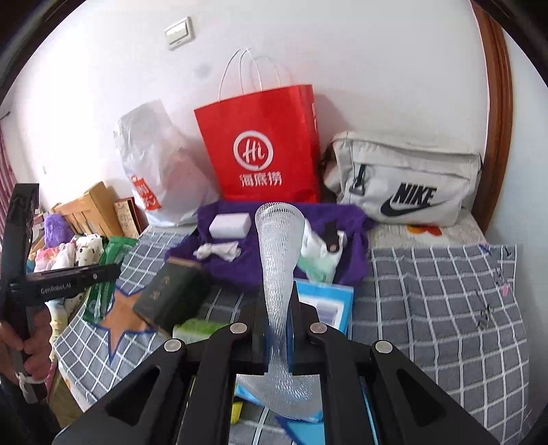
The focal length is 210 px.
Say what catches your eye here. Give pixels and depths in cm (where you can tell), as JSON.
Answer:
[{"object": "clear foam net sleeve", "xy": [279, 246]}, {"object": "dark green box", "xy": [171, 294], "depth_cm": 27.0}]

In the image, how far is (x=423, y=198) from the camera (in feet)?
1.10

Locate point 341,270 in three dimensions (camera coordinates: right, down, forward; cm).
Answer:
(9.6, 5.6, 30.6)

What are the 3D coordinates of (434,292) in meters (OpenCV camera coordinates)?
(0.246, 0.094, 0.257)

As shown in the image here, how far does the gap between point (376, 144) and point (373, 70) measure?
197 mm

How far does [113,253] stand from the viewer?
0.20 metres

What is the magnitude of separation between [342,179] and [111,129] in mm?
868

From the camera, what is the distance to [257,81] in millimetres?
406

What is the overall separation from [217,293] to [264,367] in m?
0.30

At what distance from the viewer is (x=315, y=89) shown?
393 mm

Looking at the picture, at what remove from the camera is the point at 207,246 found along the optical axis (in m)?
0.40

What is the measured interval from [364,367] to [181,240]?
49.5 centimetres

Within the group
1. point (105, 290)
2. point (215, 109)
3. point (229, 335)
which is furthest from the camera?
point (215, 109)

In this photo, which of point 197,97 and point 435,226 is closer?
point 435,226

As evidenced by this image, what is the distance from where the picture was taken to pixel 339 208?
41.1 centimetres

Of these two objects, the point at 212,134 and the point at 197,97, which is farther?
the point at 197,97

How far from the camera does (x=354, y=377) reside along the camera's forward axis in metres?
0.05

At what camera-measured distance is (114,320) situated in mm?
306
